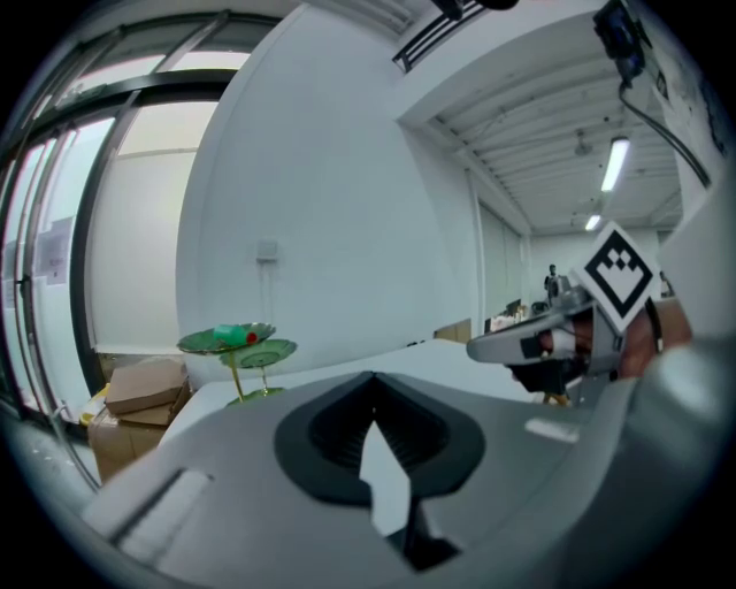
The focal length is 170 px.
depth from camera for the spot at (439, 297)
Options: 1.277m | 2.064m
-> 1.277m
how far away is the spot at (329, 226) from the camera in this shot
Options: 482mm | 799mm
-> 799mm
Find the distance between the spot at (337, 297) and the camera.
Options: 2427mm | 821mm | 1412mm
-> 821mm
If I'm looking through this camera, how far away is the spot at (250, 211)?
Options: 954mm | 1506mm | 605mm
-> 605mm
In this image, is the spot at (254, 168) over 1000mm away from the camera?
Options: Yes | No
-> No
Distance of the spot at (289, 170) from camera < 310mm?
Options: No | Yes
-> No
